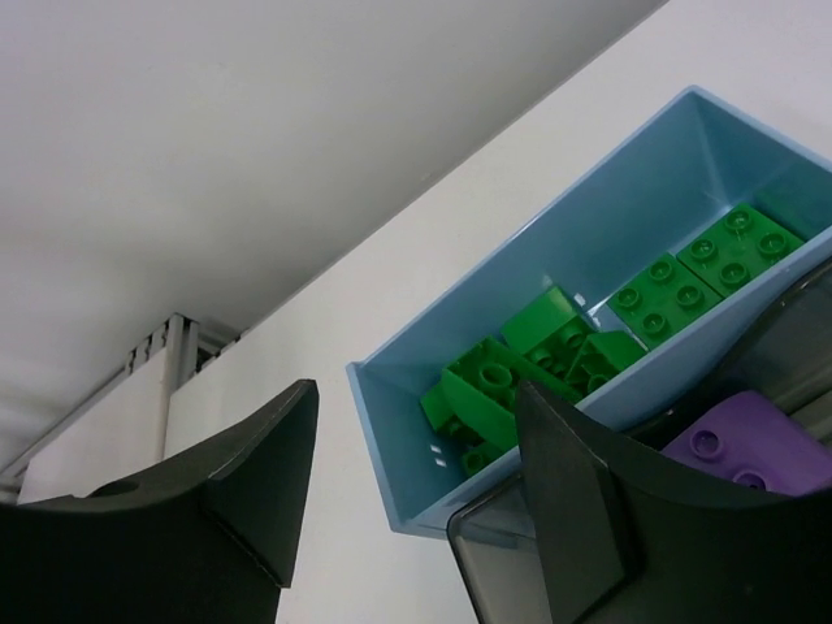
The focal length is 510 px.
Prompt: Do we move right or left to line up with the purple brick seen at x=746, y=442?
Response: Right

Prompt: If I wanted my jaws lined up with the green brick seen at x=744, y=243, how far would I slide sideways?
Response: 12 cm to the right

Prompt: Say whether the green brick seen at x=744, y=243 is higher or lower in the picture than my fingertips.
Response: Higher

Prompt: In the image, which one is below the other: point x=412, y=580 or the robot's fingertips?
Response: Point x=412, y=580

